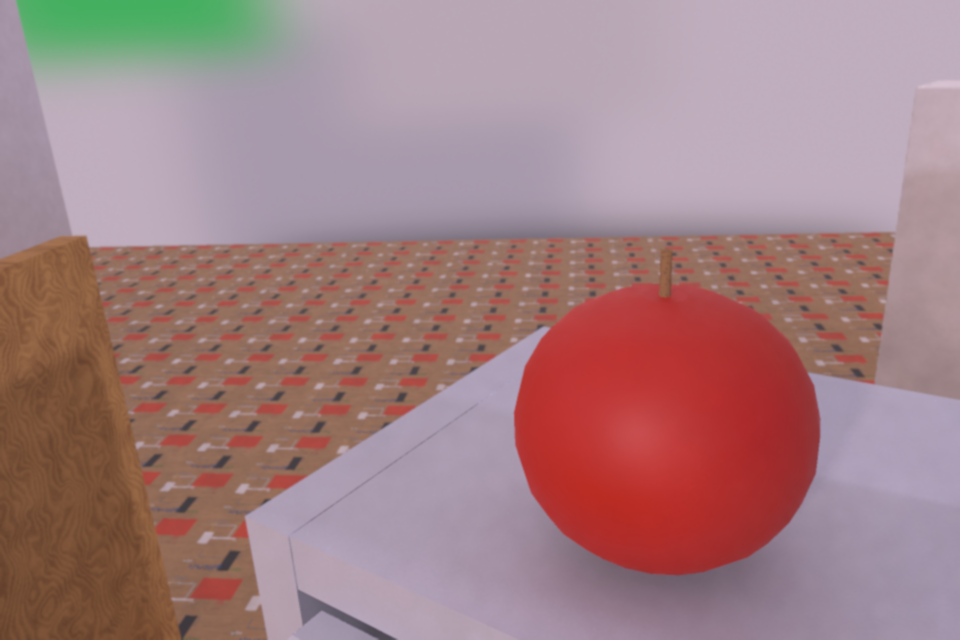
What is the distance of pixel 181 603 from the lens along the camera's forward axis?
1729 mm

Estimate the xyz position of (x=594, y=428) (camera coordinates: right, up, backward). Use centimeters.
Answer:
(2.2, -2.1, -14.8)

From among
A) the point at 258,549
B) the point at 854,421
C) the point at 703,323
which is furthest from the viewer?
the point at 854,421

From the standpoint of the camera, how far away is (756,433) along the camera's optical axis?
14.4 centimetres

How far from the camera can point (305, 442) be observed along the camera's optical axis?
7.910 feet

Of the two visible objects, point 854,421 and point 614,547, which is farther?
point 854,421

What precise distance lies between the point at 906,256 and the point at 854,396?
1284 mm

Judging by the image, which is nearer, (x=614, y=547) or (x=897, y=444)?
(x=614, y=547)

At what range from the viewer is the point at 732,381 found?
145mm

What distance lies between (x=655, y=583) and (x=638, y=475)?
4.0cm

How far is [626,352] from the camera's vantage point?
0.15 metres

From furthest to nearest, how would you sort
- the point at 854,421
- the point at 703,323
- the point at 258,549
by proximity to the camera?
the point at 854,421 → the point at 258,549 → the point at 703,323

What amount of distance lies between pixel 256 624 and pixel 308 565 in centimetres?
164.0

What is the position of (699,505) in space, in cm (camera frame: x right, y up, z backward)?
(4.2, -3.5, -14.4)

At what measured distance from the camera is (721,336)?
0.15 meters

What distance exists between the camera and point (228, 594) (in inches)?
68.88

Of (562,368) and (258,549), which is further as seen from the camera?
(258,549)

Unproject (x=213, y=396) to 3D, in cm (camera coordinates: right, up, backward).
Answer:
(-97.4, -28.0, -277.2)

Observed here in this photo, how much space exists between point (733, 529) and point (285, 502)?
0.392ft

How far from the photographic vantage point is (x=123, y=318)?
3.67 meters

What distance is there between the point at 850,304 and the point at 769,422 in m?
3.56

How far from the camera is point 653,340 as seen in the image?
0.15 meters

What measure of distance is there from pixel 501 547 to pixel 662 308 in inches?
2.83
